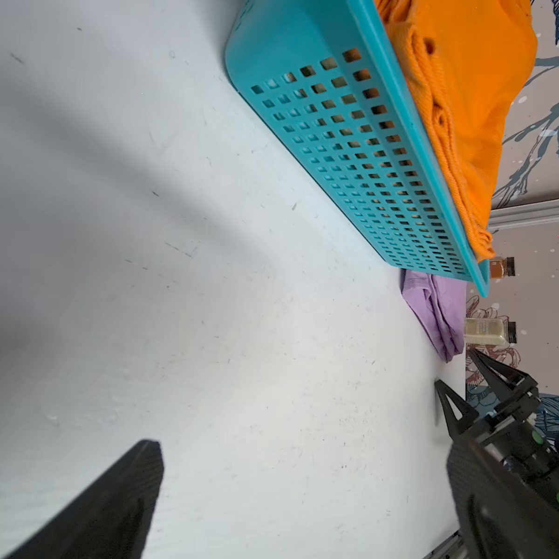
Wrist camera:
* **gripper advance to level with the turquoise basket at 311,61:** 0.119 m
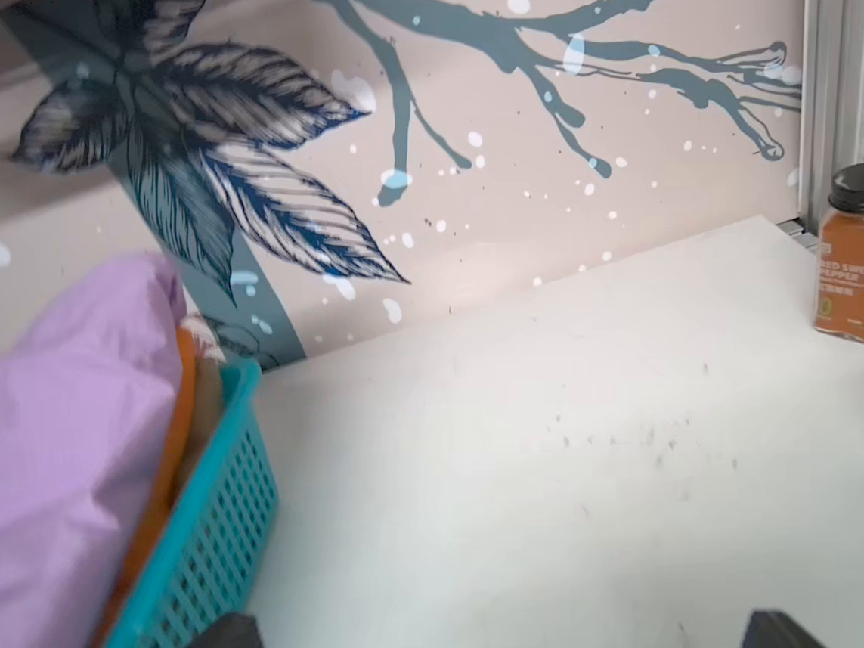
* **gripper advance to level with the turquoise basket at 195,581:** 0.124 m
